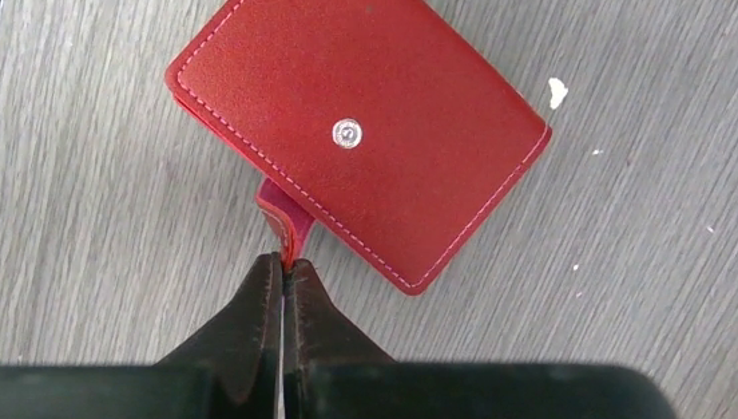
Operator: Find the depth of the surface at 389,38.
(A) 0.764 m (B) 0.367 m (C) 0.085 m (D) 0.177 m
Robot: D
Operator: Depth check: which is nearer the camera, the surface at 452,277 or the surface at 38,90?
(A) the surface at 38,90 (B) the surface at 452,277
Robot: A
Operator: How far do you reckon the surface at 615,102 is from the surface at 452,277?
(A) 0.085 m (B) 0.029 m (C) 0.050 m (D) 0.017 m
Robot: A
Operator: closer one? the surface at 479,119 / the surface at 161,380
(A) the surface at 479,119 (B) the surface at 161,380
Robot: B
